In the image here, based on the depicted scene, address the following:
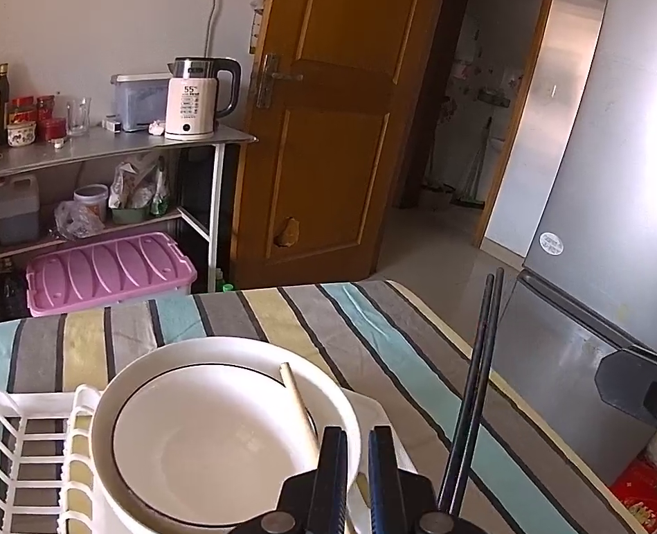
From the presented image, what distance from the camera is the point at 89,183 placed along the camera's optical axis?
1.36 metres

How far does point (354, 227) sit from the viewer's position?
6.204 feet

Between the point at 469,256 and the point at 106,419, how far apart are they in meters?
2.77

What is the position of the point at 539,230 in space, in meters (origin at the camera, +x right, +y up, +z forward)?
(0.470, 0.093, 0.876)

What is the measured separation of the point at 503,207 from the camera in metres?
2.79

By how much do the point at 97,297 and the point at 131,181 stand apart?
0.43 metres

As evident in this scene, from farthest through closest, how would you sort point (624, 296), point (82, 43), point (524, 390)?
1. point (82, 43)
2. point (524, 390)
3. point (624, 296)

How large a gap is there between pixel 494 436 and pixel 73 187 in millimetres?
1505

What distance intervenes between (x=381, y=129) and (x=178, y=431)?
1651mm

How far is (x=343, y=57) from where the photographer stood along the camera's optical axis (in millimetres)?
1410

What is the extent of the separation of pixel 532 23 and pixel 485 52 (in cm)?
72.7

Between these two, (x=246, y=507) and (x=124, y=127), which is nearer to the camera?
(x=246, y=507)

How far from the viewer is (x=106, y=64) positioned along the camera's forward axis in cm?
120.4

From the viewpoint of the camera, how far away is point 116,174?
4.127 ft

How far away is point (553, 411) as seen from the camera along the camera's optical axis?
887 millimetres

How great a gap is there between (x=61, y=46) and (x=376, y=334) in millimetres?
1393

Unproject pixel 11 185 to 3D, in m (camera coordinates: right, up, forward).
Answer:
(-0.999, 0.298, 1.057)

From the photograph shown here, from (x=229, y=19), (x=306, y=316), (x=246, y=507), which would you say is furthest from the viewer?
(x=229, y=19)

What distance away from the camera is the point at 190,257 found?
57.92 inches

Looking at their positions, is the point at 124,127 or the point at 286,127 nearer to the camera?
the point at 124,127

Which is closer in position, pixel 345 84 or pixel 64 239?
pixel 64 239

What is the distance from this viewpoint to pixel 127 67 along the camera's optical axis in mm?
1260

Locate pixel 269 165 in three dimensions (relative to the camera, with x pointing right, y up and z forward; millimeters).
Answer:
(-205, 356, 1447)
